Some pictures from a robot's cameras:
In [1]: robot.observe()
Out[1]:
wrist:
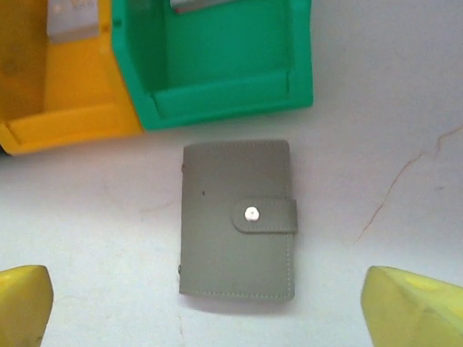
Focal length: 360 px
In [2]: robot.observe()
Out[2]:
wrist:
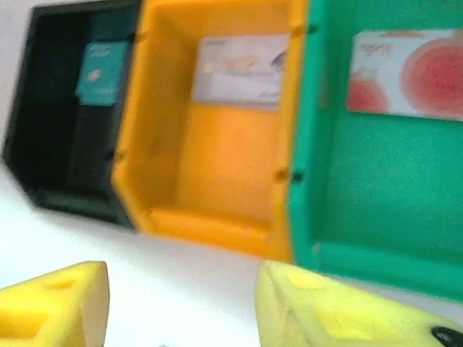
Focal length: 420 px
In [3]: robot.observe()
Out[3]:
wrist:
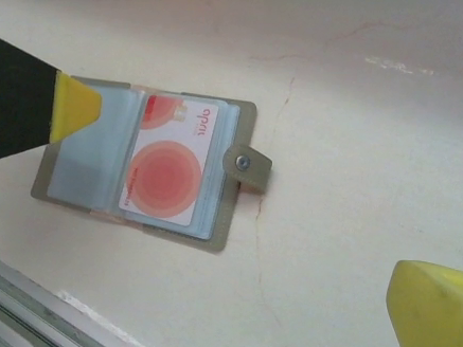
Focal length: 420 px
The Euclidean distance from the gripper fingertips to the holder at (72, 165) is 9 inches.
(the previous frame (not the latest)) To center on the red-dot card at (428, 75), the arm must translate right.
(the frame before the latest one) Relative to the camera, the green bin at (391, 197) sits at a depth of 11 inches.
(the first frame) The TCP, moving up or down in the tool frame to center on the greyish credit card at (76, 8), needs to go 2 inches up.
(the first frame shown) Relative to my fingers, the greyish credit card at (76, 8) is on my left.
